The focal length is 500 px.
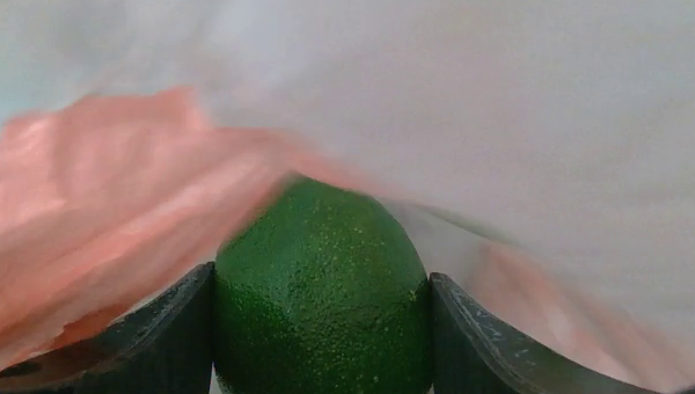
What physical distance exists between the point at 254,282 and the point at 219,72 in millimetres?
117

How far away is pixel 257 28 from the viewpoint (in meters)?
0.216

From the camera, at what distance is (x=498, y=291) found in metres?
0.216

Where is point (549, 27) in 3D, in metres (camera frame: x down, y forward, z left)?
(-0.080, 0.239, -0.096)

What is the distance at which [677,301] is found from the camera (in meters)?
0.230

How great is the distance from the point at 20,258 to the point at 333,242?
0.446 ft

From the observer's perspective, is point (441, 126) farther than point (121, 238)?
Yes

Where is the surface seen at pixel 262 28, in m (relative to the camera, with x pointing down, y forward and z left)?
(-0.071, 0.216, 0.036)

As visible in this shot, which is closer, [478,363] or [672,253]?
[478,363]

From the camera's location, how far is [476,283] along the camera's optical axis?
0.215 meters

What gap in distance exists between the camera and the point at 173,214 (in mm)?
199

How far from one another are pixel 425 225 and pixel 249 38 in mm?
109

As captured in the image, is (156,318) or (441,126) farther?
(441,126)

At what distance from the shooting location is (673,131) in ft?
0.795

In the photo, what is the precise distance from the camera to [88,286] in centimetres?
19.1

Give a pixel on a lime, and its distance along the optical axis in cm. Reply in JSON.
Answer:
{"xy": [321, 312], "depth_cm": 11.8}

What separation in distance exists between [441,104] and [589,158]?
2.94 inches

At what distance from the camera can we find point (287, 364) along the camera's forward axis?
117 millimetres
